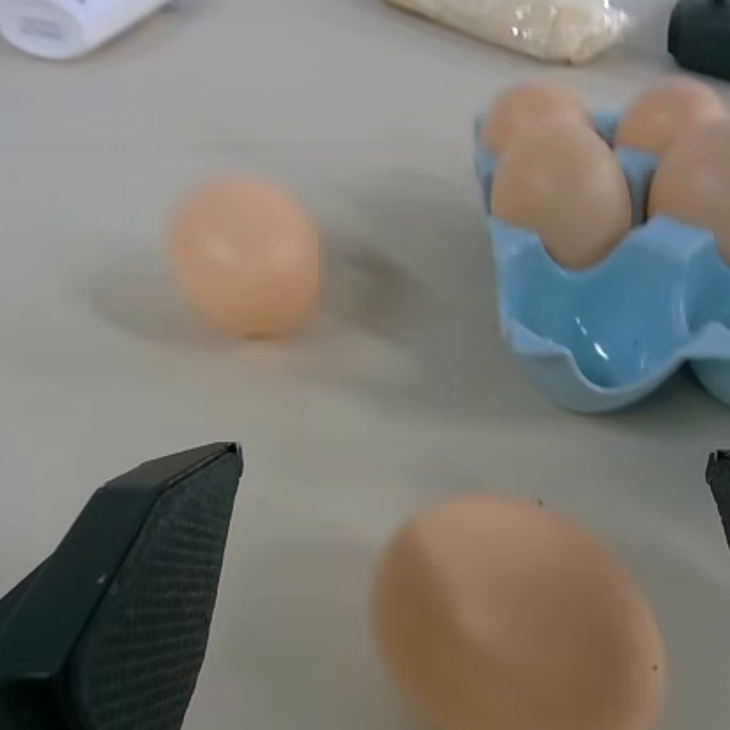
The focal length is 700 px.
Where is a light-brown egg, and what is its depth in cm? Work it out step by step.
Pixel: (559, 186)
Edges: (509, 146), (625, 233)
Apparent size = √((625 − 509)² + (233 − 146)²) = 145 px
True size ≈ 4.1 cm
Distance from the camera = focal length × true size ÷ apparent size = 700 × 4.1 ÷ 145 = 19.8 cm
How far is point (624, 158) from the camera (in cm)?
20.9
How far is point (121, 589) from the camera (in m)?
0.06
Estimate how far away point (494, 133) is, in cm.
22.2
